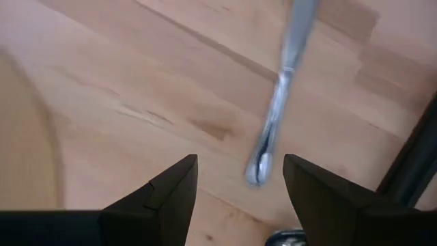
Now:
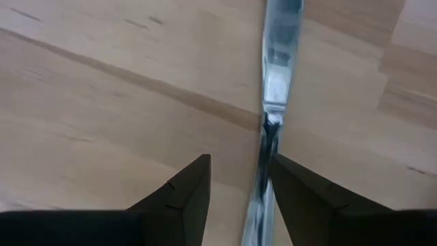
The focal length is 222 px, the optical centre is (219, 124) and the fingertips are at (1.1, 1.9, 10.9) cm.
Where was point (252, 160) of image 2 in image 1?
[267, 98]
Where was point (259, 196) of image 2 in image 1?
[269, 129]
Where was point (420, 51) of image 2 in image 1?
[387, 50]
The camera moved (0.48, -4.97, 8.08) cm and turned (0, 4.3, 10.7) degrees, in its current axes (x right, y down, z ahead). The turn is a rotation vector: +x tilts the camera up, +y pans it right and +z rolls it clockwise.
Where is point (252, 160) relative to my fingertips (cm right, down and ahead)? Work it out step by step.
Match in image 1: (267, 98)
Lens distortion: small
Corrected for the turn = (267, 98) rotated by (0, -4.3, -10.7) degrees = (244, 92)
Disparity in y = 92 − 160 = -68 px
Pixels from centre = 92 − 124 = -32 px
Depth = (focal length × move down − pixels from centre × move ahead) ÷ disparity = (222 × (-4.97) − (-32) × 8.08) ÷ (-68) = (-1103.34 − (-258.56)) ÷ (-68) = -844.78 ÷ (-68) = 12.4 cm
Right of the camera = (x − centre x) × depth ÷ focal length = (252 − 219) × 12.4 ÷ 222 = 1.8 cm
Down from the camera = (y − centre y) × depth ÷ focal length = (160 − 124) × 12.4 ÷ 222 = 2.0 cm
From the fingertips = (right, down, depth) − fingertips = (1.8, 2.0, 12.4) − (1.1, 1.9, 10.9) = (0.7, 0.1, 1.5) cm
Between the fingers? maybe
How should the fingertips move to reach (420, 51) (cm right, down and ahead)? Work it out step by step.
Match in image 1: (387, 50)
Lens distortion: small
Corrected for the turn = (387, 50) rotated by (0, -4.3, -10.7) degrees = (347, 27)
Disparity in x = 347 − 420 = -73 px
Pixels from centre = 347 − 219 = 128 px
Depth = (focal length × move right − pixels from centre × move ahead) ÷ disparity = (222 × 0.48 − 128 × 8.08) ÷ (-73) = (106.56 − 1034.24) ÷ (-73) = -927.68 ÷ (-73) = 12.7 cm
Right of the camera = (x − centre x) × depth ÷ focal length = (420 − 219) × 12.7 ÷ 222 = 11.5 cm
Down from the camera = (y − centre y) × depth ÷ focal length = (51 − 124) × 12.7 ÷ 222 = -4.2 cm
From the fingertips = (right, down, depth) − fingertips = (11.5, -4.2, 12.7) − (1.1, 1.9, 10.9) = (10.4, -6.1, 1.8) cm
Between the fingers? no
